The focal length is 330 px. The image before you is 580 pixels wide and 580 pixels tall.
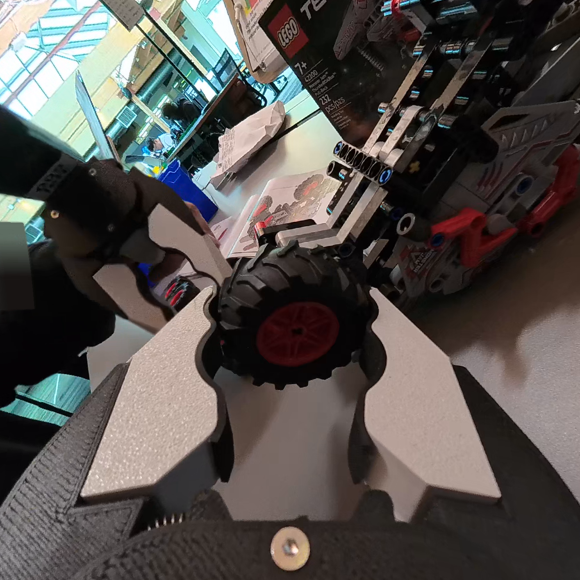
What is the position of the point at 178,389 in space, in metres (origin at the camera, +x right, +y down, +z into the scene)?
(-0.028, 0.025, 0.080)

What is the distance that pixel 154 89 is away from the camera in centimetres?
524.5

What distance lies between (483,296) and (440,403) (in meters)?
0.096

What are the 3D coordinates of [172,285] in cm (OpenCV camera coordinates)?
(-11.9, -0.2, 33.6)

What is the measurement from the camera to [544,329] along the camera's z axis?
4.94 inches

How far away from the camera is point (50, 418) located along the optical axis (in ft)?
7.428

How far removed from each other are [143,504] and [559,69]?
6.82 inches

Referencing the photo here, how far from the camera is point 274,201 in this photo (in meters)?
0.411

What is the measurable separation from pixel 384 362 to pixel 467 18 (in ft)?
0.417

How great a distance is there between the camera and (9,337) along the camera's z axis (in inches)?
13.98

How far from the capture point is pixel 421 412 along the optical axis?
74 millimetres

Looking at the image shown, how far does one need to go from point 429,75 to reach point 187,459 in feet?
0.525

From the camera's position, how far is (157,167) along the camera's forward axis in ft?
14.785

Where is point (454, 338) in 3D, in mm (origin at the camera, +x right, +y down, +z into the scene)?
(76, 23, 150)

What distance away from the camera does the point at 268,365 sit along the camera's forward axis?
0.116 meters

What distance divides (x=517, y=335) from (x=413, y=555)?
0.376 ft

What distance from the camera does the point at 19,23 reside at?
14.792ft
